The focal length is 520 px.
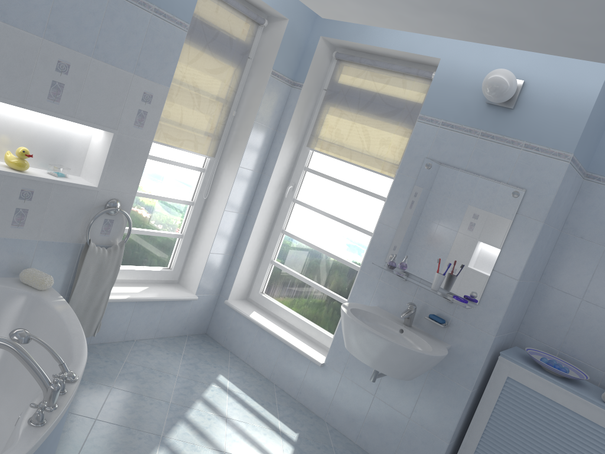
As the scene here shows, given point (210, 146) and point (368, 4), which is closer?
point (368, 4)

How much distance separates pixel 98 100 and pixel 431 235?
2008 millimetres

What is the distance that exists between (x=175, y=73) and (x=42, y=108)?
0.93 m

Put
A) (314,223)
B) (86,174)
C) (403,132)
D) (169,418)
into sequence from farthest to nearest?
(314,223), (403,132), (86,174), (169,418)

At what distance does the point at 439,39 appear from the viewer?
321cm

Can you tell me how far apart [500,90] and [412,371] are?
1.55 meters

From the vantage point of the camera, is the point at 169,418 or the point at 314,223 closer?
the point at 169,418

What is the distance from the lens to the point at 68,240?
293cm

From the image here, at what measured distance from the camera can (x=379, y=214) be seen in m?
3.57

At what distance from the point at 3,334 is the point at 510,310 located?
265cm

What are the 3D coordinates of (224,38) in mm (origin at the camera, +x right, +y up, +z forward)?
(-512, 1240, 3453)

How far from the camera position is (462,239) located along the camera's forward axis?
2999 mm

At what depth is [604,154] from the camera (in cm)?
308

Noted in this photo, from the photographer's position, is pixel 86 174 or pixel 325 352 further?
pixel 325 352

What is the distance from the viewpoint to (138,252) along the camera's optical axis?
3.59 m

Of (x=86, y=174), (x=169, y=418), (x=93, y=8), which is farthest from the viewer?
(x=86, y=174)

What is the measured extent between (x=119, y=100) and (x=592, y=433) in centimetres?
301

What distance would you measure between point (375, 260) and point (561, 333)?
1176mm

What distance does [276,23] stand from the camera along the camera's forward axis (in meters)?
3.65

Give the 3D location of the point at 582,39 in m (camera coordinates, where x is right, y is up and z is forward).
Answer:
(1.15, 0.77, 2.14)

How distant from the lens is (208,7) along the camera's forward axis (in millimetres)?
3277

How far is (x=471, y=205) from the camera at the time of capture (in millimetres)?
2989

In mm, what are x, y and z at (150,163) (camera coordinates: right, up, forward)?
(-988, 413, 3403)
